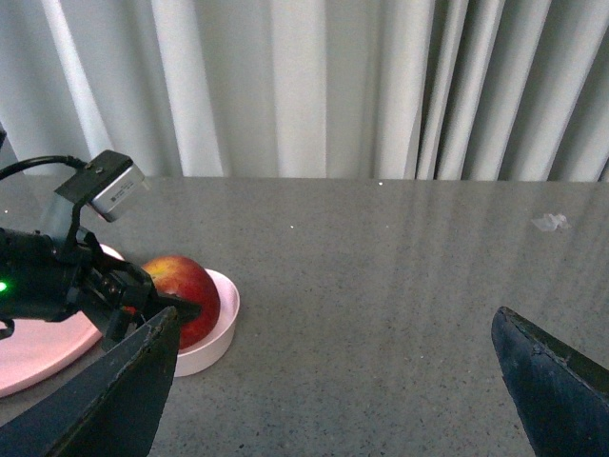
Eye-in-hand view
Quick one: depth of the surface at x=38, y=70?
0.650 metres
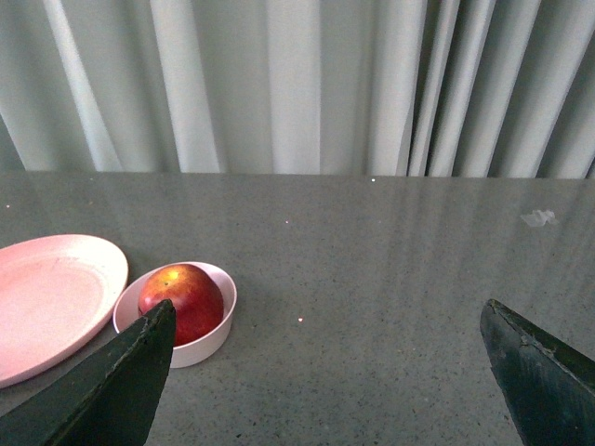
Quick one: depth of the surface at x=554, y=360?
0.075 metres
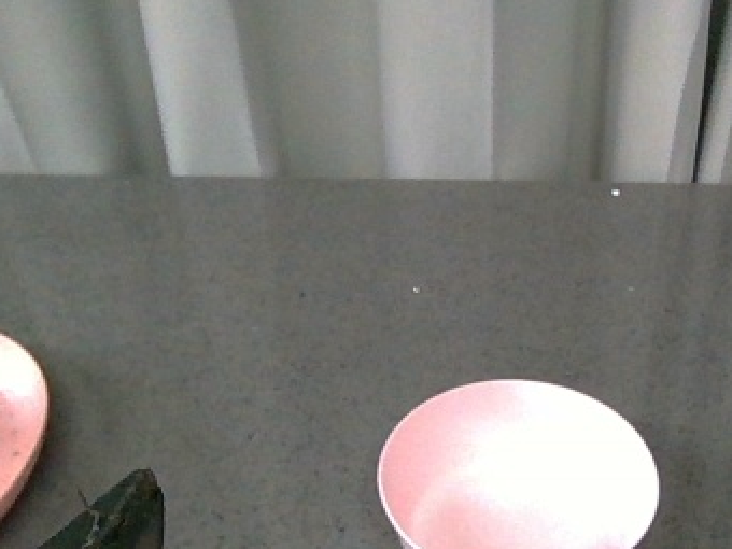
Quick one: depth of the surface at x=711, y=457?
0.426 metres
